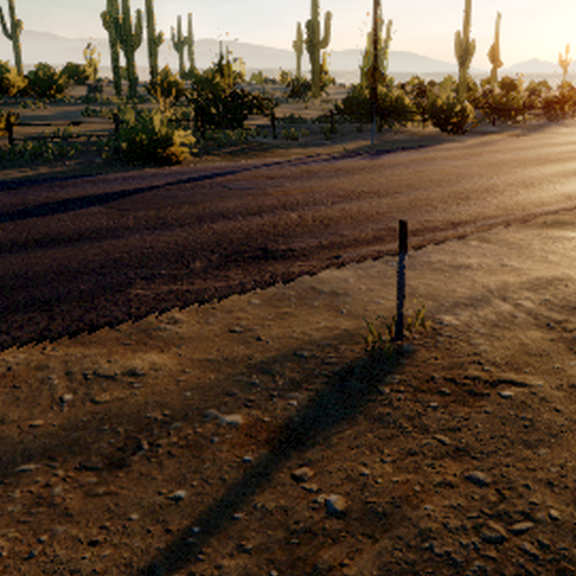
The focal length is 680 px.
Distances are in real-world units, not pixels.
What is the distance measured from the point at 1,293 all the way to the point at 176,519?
14.3 feet

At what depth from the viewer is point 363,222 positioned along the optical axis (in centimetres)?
1053

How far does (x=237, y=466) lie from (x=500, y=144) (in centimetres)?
2068

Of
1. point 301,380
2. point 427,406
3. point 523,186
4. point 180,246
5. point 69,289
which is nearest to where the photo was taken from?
point 427,406

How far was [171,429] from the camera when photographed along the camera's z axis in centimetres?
482

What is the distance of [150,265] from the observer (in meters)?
8.37

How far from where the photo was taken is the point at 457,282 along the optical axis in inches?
306

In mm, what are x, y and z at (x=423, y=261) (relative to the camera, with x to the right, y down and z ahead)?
(1793, -342, 8716)

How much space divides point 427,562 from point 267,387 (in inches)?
88.7

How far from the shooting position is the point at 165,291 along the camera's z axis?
7410mm

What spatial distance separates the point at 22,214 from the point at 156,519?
8392mm

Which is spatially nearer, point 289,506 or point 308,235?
point 289,506

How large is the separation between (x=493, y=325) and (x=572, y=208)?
20.6 feet

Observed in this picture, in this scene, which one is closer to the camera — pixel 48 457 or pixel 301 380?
pixel 48 457

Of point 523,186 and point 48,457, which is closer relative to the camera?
point 48,457

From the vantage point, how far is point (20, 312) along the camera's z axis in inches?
271

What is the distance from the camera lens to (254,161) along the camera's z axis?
1769 cm

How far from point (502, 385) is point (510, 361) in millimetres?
484

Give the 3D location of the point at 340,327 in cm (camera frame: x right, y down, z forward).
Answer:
(53, 38, 647)

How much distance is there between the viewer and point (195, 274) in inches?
315

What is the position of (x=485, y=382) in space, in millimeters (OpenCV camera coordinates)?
(1612, 773, 5327)

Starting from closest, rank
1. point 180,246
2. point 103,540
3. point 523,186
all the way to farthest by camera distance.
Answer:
point 103,540 < point 180,246 < point 523,186

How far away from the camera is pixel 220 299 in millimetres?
7150
